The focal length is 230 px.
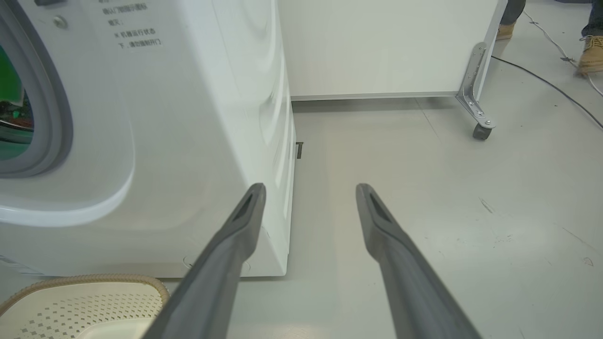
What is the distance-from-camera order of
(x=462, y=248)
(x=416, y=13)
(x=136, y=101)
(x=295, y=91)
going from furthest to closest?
(x=295, y=91)
(x=416, y=13)
(x=462, y=248)
(x=136, y=101)

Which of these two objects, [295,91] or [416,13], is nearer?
[416,13]

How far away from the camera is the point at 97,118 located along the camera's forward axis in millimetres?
192

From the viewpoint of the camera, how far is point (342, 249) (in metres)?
0.46

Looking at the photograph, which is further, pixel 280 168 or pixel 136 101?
pixel 280 168

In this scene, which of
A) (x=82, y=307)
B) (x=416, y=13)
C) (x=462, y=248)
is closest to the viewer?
(x=82, y=307)

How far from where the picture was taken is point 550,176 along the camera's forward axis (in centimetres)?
53.7

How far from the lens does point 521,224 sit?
1.515ft

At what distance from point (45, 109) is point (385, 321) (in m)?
0.49

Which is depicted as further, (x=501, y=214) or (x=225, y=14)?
(x=501, y=214)

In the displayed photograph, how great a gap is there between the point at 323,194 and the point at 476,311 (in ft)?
1.14

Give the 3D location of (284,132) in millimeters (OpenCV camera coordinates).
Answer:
(-31, -72, 468)

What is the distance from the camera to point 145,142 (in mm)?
189

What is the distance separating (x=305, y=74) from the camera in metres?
0.71

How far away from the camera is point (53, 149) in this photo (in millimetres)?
214

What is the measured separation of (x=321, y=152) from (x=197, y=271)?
0.61 meters

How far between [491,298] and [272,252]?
0.38m

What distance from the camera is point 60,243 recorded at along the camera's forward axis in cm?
31.7

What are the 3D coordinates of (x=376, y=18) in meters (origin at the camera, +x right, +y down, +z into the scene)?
(0.197, -0.389, 0.589)

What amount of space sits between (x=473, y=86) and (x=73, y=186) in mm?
965

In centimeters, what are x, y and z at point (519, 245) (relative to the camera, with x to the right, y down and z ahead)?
(43.1, 15.3, 43.3)

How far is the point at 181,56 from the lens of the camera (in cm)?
14.1

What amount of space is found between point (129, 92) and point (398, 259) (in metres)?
0.19
